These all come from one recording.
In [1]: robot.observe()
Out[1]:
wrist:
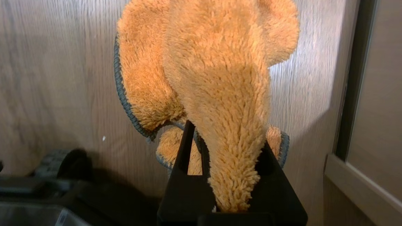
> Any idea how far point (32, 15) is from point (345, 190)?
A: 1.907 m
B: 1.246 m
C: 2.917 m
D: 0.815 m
D
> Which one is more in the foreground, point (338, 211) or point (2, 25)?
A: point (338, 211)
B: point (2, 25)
B
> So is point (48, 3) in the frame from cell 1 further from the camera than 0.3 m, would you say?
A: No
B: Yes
B
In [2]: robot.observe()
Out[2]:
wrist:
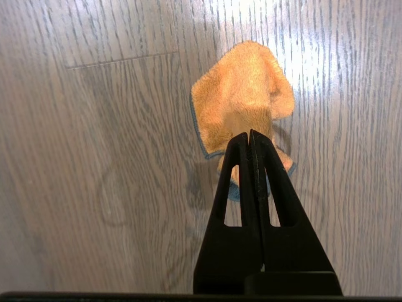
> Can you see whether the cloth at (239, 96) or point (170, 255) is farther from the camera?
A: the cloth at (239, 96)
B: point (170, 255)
B
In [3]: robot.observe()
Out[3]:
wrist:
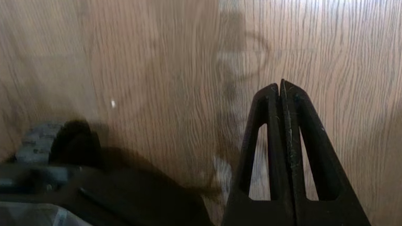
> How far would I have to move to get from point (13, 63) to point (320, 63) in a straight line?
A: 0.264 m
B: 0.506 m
B
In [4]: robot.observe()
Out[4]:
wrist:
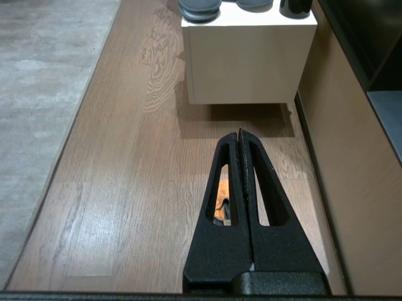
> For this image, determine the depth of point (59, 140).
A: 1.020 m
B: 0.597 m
A
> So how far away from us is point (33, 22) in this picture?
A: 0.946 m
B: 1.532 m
B
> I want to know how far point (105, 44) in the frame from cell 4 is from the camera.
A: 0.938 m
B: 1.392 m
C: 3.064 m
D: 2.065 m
B
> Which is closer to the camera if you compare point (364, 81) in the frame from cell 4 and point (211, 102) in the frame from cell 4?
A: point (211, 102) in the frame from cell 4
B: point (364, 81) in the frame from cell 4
B
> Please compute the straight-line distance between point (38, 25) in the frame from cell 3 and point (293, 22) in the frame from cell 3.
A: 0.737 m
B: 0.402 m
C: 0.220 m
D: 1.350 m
B
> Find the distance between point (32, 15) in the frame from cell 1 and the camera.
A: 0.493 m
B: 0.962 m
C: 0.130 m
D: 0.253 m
A
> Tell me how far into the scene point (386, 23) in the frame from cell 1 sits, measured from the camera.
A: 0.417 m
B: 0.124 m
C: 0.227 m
A
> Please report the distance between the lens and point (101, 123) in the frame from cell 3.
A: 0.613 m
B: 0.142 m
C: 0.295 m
A
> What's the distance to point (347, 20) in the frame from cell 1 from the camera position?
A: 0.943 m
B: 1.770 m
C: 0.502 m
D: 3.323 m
C
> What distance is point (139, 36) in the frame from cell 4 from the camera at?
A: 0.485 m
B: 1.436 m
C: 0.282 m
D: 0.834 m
B
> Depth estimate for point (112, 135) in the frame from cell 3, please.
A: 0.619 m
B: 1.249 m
A
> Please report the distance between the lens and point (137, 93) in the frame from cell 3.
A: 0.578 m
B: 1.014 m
A
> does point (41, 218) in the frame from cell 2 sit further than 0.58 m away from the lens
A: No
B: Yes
A
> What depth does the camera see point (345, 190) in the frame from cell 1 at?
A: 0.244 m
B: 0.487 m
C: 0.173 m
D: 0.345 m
B
